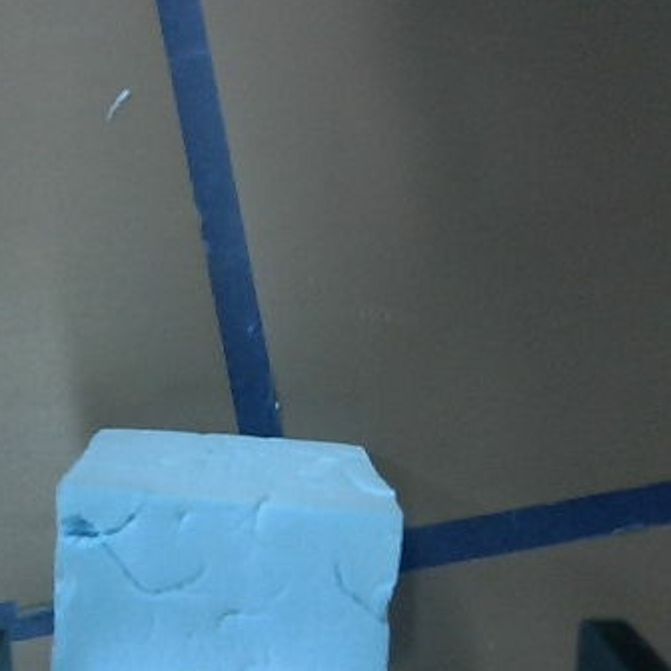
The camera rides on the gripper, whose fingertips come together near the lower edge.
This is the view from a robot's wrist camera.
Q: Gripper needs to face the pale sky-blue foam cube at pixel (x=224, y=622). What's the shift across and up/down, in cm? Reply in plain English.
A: Needs 1.1 centimetres to the left and 0.6 centimetres up to point at the pale sky-blue foam cube at pixel (x=224, y=622).
